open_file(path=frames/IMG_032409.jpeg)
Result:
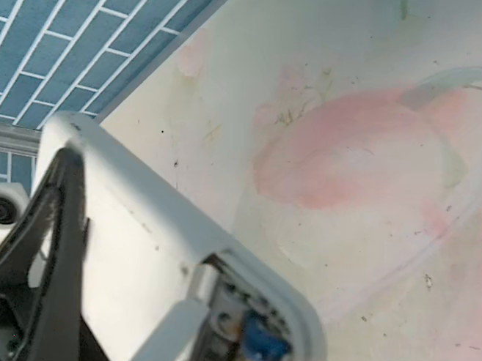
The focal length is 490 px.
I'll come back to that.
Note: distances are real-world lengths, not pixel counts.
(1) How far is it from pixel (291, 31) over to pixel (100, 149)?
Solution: 31.1 centimeters
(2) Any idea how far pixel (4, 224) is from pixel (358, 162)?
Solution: 24.6 centimeters
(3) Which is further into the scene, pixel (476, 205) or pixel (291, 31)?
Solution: pixel (291, 31)
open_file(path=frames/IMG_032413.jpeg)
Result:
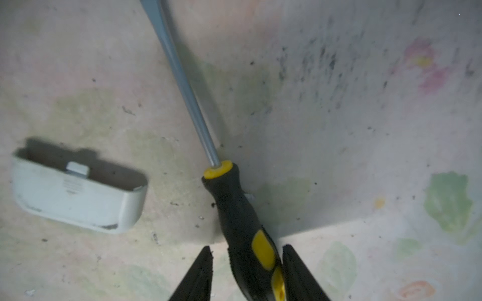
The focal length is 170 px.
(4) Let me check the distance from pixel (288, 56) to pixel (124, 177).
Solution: 9.6 centimeters
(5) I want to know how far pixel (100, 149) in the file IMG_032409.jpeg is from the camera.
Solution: 16.4 centimeters
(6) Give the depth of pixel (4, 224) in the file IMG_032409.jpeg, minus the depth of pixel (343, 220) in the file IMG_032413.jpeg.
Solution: 13.3 centimeters
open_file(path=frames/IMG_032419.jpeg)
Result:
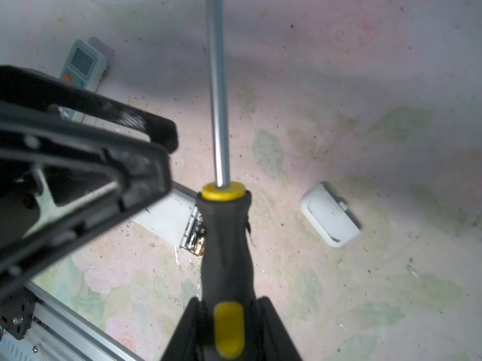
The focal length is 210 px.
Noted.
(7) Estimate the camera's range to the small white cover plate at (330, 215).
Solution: 20.3 centimeters
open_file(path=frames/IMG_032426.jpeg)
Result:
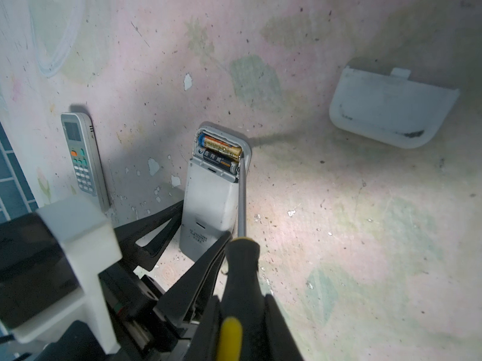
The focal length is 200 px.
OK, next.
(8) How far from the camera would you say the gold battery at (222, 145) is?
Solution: 17.0 centimeters
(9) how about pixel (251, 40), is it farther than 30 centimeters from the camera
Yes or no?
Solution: no
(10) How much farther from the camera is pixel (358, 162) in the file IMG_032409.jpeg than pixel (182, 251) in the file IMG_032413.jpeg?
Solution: 27.7 centimeters
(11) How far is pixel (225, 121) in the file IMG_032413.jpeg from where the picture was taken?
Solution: 8.1 centimeters
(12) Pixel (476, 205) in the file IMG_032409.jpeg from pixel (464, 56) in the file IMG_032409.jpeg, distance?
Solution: 8.2 centimeters
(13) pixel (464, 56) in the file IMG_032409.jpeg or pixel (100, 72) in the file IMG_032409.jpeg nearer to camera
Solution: pixel (464, 56) in the file IMG_032409.jpeg
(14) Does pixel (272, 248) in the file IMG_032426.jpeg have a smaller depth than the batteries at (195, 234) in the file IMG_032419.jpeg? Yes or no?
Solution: yes
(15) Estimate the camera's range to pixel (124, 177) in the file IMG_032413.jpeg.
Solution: 8.7 centimeters
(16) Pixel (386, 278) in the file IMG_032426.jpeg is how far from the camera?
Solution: 14.1 centimeters
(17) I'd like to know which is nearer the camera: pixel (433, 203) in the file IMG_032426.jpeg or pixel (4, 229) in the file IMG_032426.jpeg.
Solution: pixel (4, 229) in the file IMG_032426.jpeg
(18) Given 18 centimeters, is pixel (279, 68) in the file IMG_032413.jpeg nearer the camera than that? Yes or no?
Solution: yes
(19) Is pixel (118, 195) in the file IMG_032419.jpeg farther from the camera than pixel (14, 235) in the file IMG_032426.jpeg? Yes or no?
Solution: no
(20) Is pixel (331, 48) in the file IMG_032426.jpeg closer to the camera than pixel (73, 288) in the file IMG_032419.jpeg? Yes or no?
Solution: yes
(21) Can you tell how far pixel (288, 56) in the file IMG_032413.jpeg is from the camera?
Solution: 7.4 centimeters
